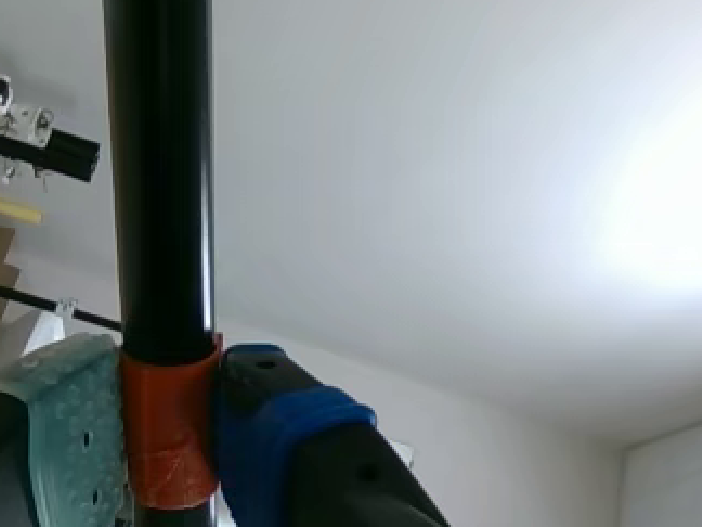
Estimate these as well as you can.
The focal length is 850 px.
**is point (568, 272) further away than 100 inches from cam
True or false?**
false

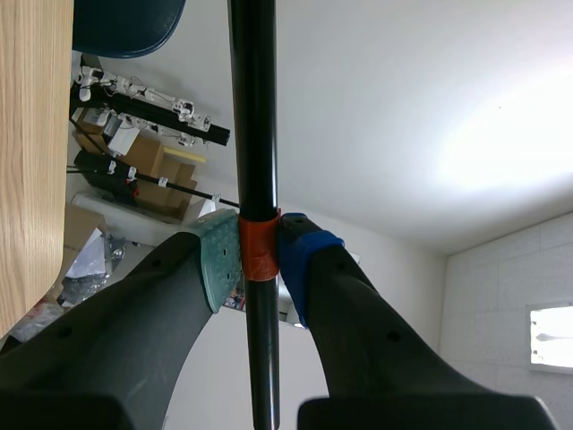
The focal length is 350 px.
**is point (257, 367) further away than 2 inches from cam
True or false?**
true

